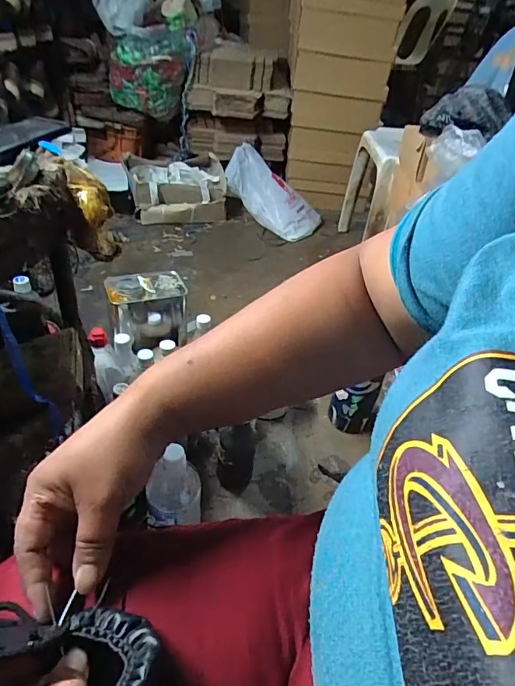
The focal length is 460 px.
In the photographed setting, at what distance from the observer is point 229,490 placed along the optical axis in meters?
0.858

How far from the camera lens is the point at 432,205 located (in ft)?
0.864

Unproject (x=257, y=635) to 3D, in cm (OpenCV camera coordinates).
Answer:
(0.0, 18.1, 28.5)

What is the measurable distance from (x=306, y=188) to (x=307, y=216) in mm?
215

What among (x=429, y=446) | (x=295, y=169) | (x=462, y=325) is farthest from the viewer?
(x=295, y=169)

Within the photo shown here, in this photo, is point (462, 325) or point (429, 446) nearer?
point (429, 446)

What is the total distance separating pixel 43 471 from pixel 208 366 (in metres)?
0.124

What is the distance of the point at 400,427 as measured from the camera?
7.41 inches

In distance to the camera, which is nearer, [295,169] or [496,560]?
[496,560]

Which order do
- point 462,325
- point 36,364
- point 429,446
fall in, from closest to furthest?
point 429,446 < point 462,325 < point 36,364

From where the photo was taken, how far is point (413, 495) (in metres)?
0.160

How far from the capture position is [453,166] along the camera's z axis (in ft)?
2.597

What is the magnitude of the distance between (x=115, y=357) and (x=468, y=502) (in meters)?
0.822

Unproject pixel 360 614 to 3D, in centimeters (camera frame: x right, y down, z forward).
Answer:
(4.3, 11.3, 19.1)

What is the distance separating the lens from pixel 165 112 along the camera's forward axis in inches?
67.49

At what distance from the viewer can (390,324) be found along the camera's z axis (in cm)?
31.0

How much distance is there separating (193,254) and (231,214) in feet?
0.973

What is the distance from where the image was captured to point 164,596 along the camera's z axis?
0.292 meters

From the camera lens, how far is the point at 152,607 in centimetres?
28.7

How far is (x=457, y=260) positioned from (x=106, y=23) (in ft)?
5.770

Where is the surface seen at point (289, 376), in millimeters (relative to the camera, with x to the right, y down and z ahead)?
(23, 23, 326)

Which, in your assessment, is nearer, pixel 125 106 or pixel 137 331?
pixel 137 331

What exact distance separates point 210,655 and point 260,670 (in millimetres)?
31
